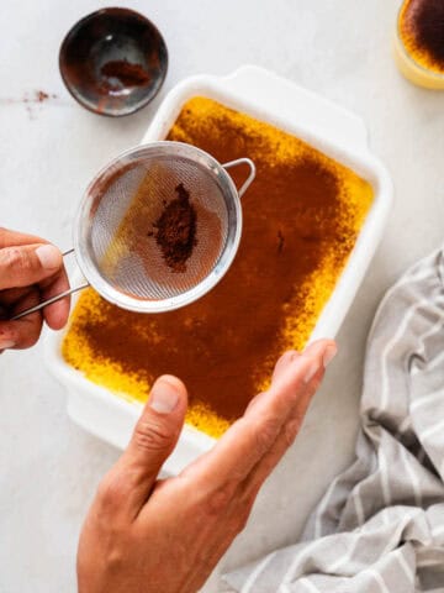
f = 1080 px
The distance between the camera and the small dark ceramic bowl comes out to 77 cm.
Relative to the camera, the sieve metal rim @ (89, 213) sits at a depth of 68 cm.
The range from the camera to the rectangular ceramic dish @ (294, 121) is 73 cm.
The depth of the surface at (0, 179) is 78 cm.
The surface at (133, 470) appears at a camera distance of 60 cm.
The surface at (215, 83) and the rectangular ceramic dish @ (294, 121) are 6 cm apart.
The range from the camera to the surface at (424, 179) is 77 cm.
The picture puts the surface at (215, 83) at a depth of 73 cm.
